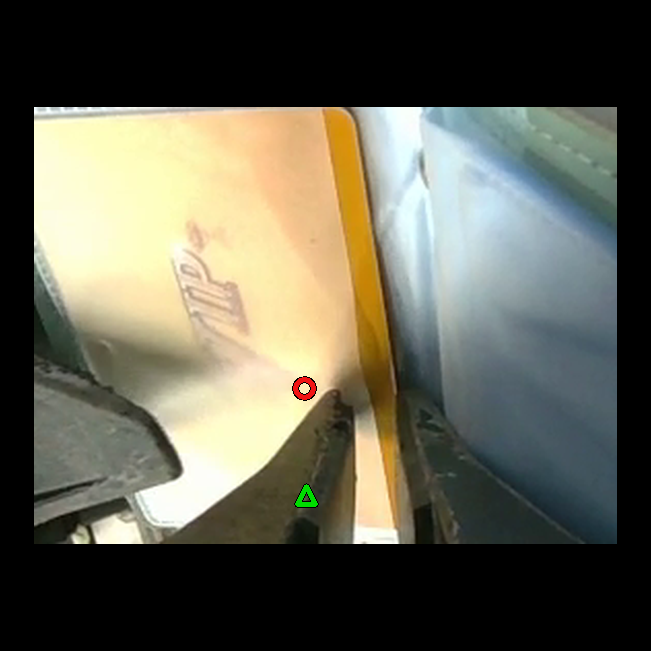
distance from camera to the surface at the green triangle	0.099 m
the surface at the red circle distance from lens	0.151 m
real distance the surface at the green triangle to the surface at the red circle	0.053 m
